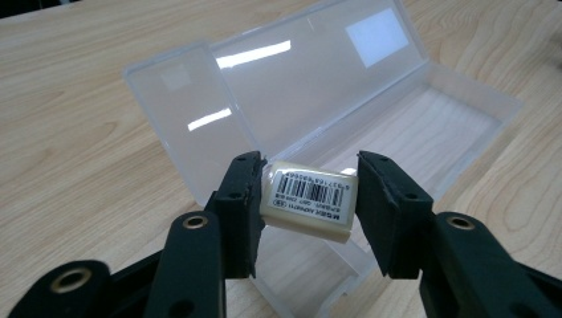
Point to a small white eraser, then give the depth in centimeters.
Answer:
(308,198), 8.6 centimeters

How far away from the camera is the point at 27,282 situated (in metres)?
0.135

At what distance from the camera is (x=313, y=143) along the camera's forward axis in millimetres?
175

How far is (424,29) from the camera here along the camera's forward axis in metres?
0.308

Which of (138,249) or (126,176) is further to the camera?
(126,176)

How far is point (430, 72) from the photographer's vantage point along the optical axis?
238mm

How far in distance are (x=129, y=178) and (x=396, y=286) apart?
0.161m

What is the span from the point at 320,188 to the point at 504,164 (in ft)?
0.547

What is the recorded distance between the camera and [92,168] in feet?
0.588

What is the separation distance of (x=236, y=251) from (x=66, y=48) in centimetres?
30.4

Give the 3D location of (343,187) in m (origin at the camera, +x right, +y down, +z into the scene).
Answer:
(0.019, 0.009, 0.088)

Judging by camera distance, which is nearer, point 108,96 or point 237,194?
point 237,194

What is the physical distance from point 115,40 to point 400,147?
0.282 metres

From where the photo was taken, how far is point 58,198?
0.542ft

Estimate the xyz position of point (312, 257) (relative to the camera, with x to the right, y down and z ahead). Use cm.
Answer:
(1.6, 5.0, 14.5)

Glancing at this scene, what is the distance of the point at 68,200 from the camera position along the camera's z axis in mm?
164

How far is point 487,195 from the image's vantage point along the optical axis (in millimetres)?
170

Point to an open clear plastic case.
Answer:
[371,126]

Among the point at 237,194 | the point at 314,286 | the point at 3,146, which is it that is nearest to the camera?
the point at 237,194
